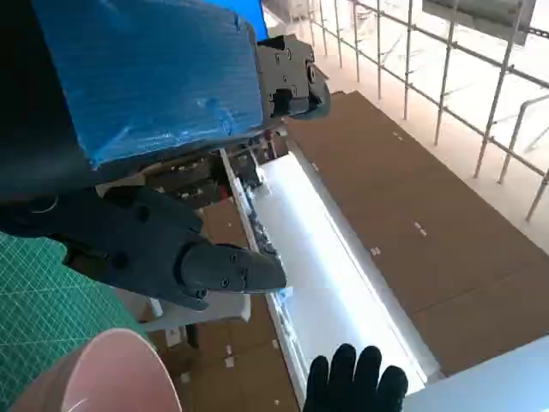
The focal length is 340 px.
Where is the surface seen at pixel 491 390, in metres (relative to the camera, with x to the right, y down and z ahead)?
(0.570, 0.476, 0.868)

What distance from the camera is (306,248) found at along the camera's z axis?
8.921ft

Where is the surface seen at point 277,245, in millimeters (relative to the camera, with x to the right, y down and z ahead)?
(35, 314, 2808)

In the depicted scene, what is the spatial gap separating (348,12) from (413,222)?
3.142m

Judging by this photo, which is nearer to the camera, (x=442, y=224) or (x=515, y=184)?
(x=442, y=224)

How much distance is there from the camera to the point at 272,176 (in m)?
3.456

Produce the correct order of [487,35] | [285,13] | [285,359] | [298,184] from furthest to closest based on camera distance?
1. [285,13]
2. [298,184]
3. [487,35]
4. [285,359]

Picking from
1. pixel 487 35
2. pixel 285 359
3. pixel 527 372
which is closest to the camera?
pixel 527 372

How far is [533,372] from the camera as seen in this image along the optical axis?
869 mm

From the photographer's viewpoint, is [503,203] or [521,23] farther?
[503,203]

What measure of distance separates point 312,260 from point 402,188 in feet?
2.809

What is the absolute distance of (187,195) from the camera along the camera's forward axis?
3.083 m

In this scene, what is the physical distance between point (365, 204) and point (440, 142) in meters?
1.236

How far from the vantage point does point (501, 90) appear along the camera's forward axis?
97.36 inches

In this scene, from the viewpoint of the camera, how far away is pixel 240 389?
1.771 metres

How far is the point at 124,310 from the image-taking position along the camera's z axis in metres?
0.530

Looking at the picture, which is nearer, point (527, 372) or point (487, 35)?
point (527, 372)

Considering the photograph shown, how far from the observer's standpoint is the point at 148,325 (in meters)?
1.008

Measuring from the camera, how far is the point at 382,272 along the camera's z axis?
196.5 cm

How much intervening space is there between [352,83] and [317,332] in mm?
3022

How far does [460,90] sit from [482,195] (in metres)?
0.944

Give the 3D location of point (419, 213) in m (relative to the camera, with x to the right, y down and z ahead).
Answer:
(0.949, 0.033, 2.185)

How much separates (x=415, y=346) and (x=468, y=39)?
233.8 centimetres
